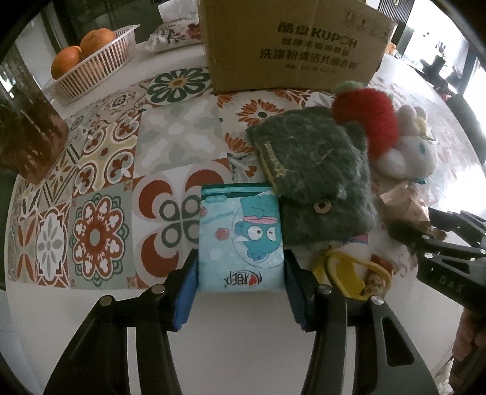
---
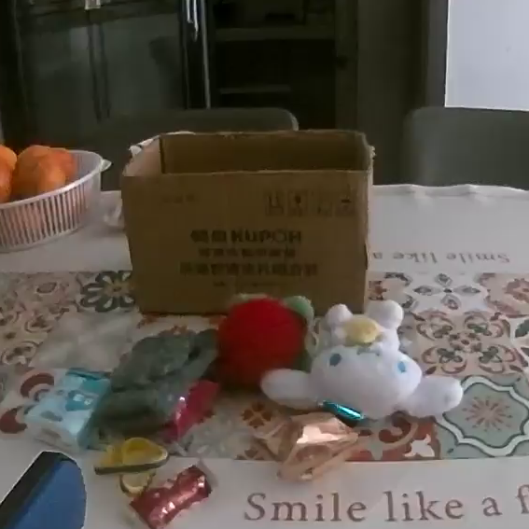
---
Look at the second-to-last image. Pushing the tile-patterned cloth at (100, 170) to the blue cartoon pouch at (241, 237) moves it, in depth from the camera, closer
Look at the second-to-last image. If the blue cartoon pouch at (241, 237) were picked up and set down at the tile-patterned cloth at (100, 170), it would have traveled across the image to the left.
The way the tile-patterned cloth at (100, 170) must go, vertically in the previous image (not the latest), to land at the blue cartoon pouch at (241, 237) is down.
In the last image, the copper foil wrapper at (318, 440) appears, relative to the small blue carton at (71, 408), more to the right.
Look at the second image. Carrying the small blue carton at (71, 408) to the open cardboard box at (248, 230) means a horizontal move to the right in the frame.
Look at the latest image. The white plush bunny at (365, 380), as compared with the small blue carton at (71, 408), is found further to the right in the image.
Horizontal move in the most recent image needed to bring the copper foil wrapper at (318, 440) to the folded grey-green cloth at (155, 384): left.
